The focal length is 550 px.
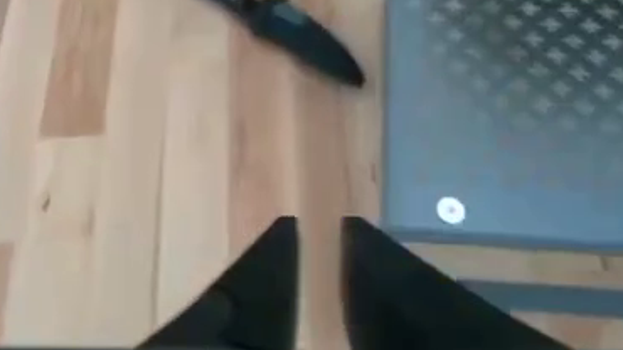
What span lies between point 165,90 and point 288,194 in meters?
0.119

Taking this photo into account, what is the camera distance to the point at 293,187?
13.99 inches

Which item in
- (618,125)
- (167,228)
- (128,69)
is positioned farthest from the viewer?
(128,69)

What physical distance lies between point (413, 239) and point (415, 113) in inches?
1.97

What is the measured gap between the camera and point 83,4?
413 mm

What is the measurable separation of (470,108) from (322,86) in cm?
17.4

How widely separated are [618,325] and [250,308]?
32.0 cm

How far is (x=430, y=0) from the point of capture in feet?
0.799

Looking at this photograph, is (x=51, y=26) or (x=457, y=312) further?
(x=51, y=26)

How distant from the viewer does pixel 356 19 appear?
15.96 inches

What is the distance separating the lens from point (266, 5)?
0.390 metres

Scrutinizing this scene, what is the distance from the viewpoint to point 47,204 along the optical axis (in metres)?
0.350

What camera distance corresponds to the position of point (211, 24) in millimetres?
404

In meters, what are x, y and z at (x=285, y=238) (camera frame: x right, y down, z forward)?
(-0.005, 0.011, 0.095)

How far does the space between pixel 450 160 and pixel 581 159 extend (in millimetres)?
49

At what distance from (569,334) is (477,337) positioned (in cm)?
29.6

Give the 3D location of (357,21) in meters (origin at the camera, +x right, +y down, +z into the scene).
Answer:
(0.034, -0.115, 0.405)

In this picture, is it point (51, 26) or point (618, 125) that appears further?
point (51, 26)

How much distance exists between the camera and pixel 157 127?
372 millimetres

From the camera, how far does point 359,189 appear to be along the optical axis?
1.165 feet

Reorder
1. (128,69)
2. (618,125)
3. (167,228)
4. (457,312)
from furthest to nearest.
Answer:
(128,69), (167,228), (618,125), (457,312)

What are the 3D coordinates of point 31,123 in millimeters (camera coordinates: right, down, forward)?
(-199, -36, 372)

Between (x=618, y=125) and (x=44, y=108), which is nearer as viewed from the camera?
(x=618, y=125)
